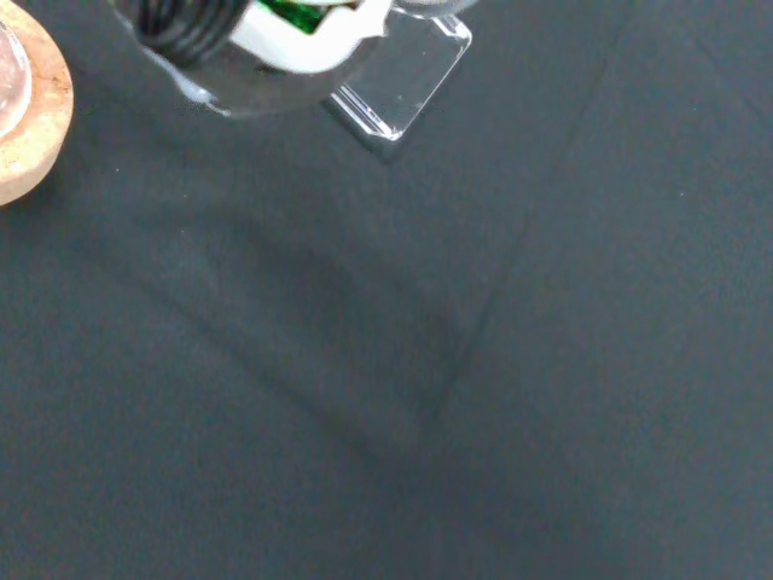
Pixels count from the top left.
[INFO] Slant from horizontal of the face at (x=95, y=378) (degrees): 0
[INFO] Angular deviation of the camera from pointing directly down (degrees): 34
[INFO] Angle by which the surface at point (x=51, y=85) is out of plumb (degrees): 85
